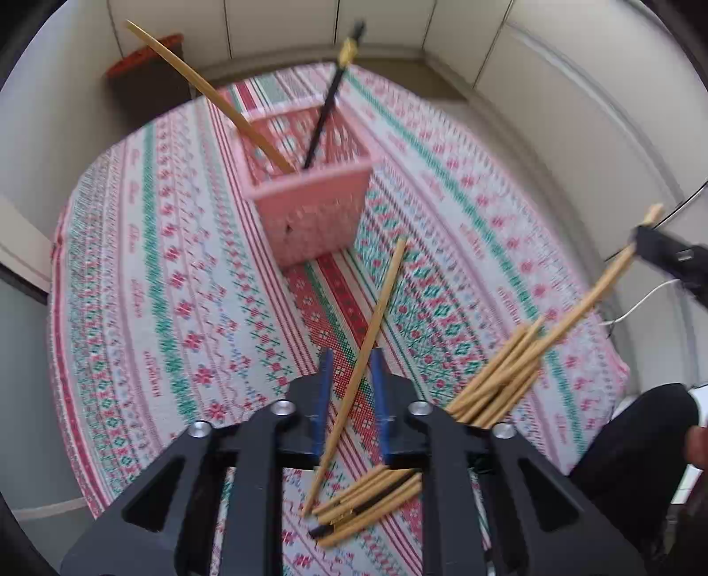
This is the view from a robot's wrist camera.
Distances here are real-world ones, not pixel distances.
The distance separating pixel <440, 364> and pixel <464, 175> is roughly 0.215 meters.
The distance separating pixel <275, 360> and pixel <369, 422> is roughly 0.082 meters.
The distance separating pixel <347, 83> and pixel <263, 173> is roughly 0.282 meters.
